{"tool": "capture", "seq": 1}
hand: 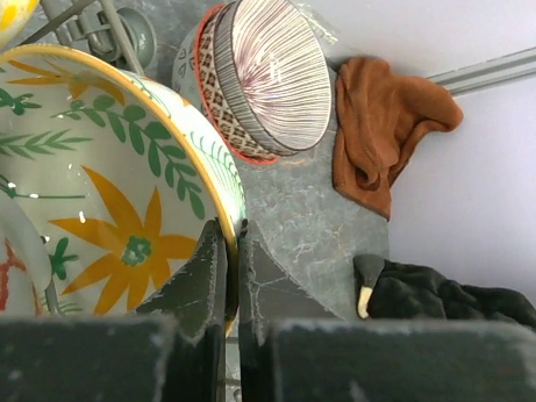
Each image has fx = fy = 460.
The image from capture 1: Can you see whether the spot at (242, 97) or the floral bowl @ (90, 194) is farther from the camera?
The spot at (242, 97)

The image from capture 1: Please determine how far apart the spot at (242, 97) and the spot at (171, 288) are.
7.8 inches

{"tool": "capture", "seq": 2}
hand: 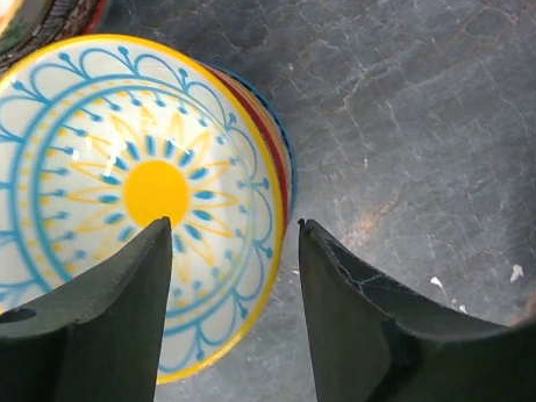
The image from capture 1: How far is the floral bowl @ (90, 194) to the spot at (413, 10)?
18.3 inches

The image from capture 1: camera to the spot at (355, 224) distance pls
23.2 inches

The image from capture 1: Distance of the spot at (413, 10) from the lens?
20.7 inches

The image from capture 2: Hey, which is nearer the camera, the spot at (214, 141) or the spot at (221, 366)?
The spot at (214, 141)

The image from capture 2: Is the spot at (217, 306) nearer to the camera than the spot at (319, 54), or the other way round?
The spot at (217, 306)

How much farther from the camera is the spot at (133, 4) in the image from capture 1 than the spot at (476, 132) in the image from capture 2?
1.9 inches

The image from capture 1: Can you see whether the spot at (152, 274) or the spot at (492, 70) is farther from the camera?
The spot at (492, 70)

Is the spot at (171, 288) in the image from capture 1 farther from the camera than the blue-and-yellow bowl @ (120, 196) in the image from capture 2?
No

